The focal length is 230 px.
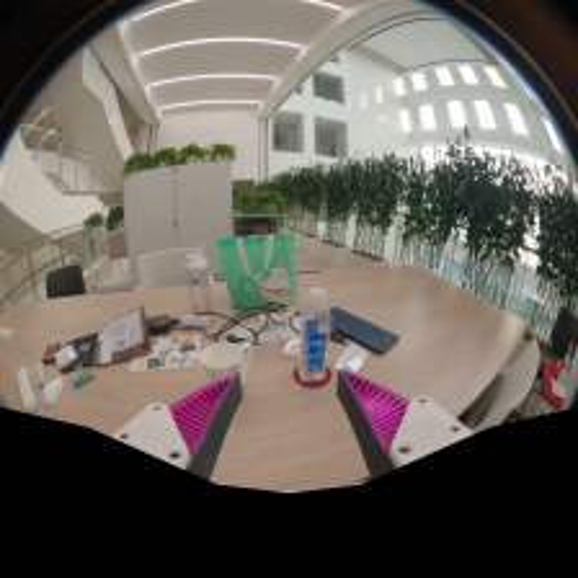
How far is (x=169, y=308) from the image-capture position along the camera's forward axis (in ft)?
2.660

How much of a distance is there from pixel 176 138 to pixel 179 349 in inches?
319.18

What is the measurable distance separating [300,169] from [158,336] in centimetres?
457.3

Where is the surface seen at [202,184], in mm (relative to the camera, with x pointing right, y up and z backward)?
(-1162, 1366, -2599)

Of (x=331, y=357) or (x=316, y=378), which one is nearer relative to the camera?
(x=316, y=378)

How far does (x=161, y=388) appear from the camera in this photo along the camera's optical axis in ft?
1.372

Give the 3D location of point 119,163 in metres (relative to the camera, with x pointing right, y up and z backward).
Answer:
(-4.889, 3.554, -4.197)

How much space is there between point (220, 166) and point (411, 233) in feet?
8.690

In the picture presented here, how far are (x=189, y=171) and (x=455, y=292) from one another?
3106 millimetres

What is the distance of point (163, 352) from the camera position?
548mm

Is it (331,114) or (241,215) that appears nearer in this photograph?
(241,215)

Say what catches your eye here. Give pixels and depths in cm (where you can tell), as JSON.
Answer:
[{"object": "wooden table", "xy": [285, 434], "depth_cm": 34.3}, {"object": "clear plastic water bottle", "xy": [316, 336]}, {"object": "green bag", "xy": [254, 269], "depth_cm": 77.0}]

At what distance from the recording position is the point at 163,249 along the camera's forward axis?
270.0 centimetres

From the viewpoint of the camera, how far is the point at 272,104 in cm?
551.1

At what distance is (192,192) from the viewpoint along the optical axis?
2589mm

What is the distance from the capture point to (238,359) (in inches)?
15.97

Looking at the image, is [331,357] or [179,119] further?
[179,119]

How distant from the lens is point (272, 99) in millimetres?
5392
